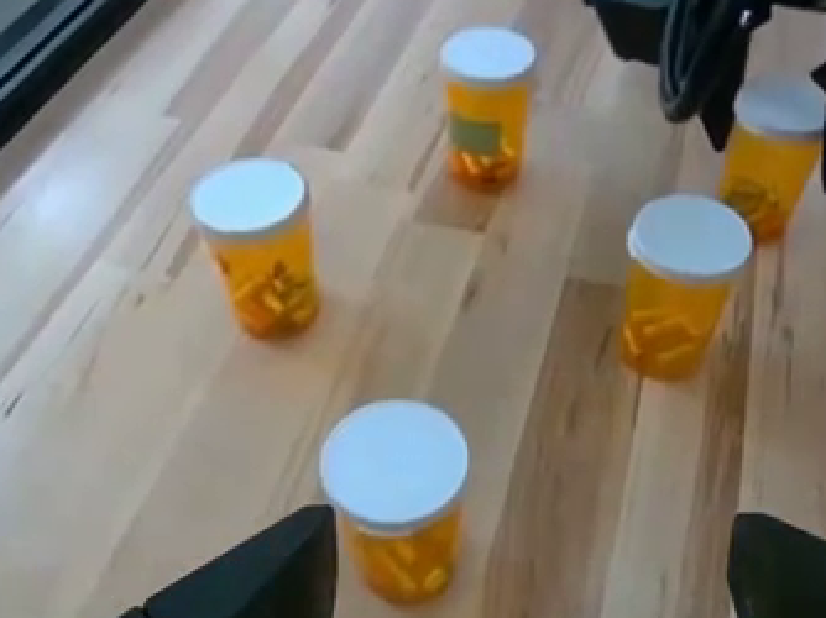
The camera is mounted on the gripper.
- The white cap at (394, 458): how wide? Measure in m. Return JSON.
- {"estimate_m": 0.044}
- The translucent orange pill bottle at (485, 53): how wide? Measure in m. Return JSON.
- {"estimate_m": 0.038}
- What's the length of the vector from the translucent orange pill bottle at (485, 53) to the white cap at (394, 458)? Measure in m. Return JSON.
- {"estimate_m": 0.228}
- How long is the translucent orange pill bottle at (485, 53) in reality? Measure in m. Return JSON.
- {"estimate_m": 0.075}
